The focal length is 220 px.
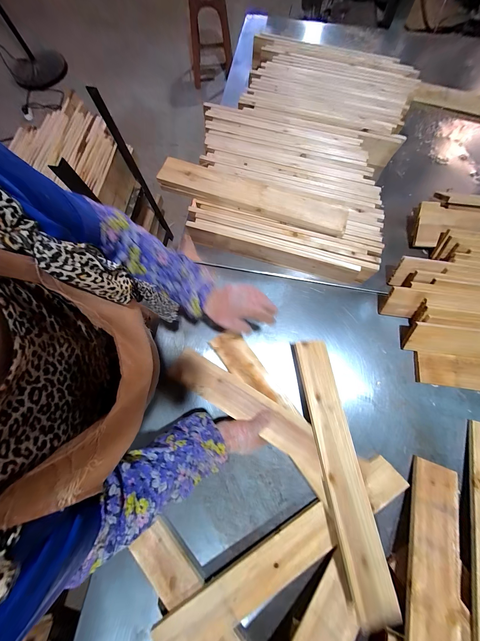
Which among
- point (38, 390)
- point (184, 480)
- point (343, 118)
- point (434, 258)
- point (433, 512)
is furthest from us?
point (343, 118)

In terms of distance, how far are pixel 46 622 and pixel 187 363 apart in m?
1.180

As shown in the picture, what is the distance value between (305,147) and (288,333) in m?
0.542

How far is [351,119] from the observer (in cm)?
64.5

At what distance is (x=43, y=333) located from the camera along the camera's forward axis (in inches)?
6.92

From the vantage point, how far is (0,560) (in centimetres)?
13.5

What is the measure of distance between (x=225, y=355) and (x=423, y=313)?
0.485 m

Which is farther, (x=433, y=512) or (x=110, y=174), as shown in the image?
(x=110, y=174)

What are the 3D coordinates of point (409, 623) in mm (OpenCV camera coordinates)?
(307, 547, 392)

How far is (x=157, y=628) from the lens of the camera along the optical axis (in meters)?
0.427

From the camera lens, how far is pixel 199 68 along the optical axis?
1.655 meters

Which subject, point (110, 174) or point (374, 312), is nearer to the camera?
point (374, 312)

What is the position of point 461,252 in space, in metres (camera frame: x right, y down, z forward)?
(0.547, -0.169, 0.535)

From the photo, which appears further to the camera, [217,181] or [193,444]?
[217,181]

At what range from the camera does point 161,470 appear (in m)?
0.358

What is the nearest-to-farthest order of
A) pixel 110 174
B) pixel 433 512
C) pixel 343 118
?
pixel 433 512
pixel 343 118
pixel 110 174

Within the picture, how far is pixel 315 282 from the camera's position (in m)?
0.612

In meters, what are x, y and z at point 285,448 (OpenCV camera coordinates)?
(0.099, 0.281, 0.476)

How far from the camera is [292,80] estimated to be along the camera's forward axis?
678mm

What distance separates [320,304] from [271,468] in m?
0.433

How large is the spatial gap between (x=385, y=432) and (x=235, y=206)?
67.2 centimetres

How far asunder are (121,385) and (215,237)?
1.632 feet

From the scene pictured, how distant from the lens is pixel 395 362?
0.554 m
